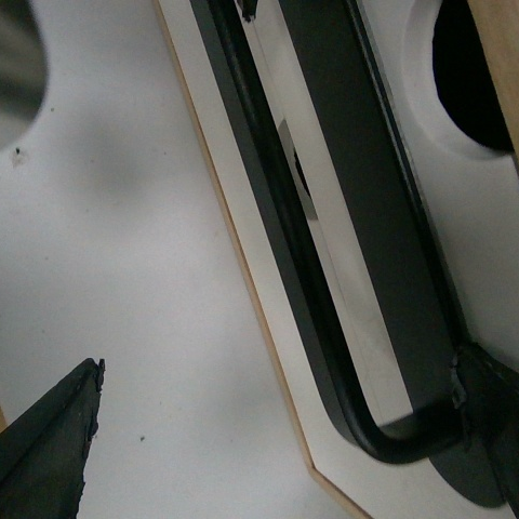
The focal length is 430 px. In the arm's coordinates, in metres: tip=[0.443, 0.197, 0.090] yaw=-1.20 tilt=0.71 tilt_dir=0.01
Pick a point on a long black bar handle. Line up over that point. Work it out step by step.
Long black bar handle: at (424, 433)
Spot straight below the gripper: (153, 334)
Offset right in the image: about 0.042 m
Offset up in the image: about -0.017 m
Image right, in the arm's axes = (cos(yaw), sin(yaw)) = (cos(-1.20), sin(-1.20)) = (0.362, -0.932)
Image up, in the arm's axes = (-sin(yaw), cos(yaw)) = (0.932, 0.362)
Move = offset right * image right + offset up * image up = 0.042 * (0.362, -0.932) + (-0.017) * (0.932, 0.362) = (-0.001, -0.045) m
Goal = tip + move = (0.443, 0.197) + (-0.001, -0.045) = (0.442, 0.152) m
Distance to move = sqrt((-0.001)^2 + (-0.045)^2) = 0.045 m
Already lined up (within 0.02 m)? 0.045 >= 0.02, so no
